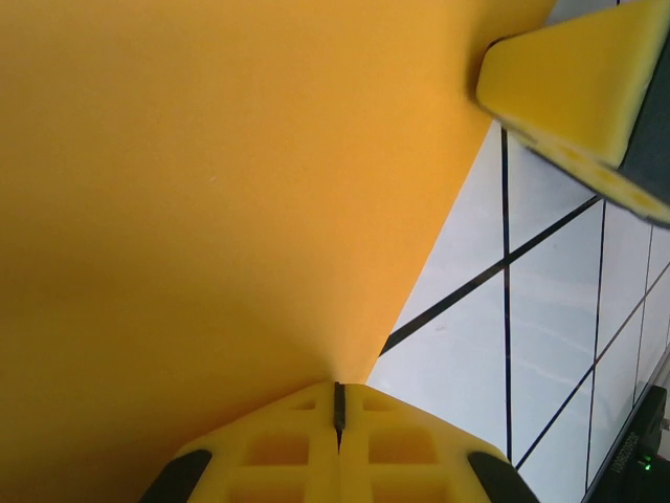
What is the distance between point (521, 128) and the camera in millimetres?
113

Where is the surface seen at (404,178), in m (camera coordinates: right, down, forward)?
(0.018, -0.018, 0.102)

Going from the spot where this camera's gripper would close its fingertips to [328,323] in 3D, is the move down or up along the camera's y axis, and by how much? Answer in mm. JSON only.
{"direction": "up", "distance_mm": 19}

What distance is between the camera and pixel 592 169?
0.361 feet

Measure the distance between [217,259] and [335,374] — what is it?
1.67 inches

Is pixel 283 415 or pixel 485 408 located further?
pixel 485 408

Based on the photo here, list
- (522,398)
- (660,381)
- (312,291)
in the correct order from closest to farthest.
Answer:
(312,291) < (522,398) < (660,381)

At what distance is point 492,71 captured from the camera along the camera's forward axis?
0.352 ft

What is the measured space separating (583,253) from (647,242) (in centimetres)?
12.2

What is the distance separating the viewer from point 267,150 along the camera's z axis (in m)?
0.076

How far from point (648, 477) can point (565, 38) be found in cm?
33.8

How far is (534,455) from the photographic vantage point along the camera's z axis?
0.639 ft

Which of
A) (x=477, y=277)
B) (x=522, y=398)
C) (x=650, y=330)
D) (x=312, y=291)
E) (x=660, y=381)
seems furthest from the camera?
(x=660, y=381)

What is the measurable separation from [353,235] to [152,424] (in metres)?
0.054

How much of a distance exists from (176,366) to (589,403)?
0.846 ft

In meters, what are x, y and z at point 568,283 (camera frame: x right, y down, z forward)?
(0.108, 0.014, 0.189)

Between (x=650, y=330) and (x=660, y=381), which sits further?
(x=660, y=381)

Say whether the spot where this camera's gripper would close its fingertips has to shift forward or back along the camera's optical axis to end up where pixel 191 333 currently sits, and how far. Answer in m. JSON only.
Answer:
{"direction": "back", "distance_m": 0.021}

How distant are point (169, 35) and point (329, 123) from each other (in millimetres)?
33

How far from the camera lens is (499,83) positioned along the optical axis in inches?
4.18

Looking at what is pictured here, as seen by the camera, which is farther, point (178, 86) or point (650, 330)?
point (650, 330)

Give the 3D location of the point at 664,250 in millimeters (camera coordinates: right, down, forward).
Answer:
(253, -2, 314)

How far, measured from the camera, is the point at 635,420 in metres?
0.333

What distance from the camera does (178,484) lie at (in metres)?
0.056

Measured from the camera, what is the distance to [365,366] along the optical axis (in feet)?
0.341

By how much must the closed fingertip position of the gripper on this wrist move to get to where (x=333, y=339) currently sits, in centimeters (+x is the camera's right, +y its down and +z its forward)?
(-0.1, -1.5, 0.2)

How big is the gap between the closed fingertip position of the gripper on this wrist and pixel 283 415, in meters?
0.022
